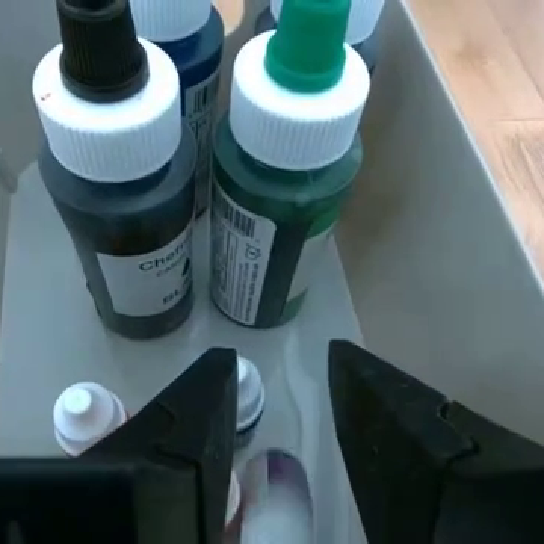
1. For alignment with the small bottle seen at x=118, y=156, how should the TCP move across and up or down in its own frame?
0.030 m left, 0.046 m up
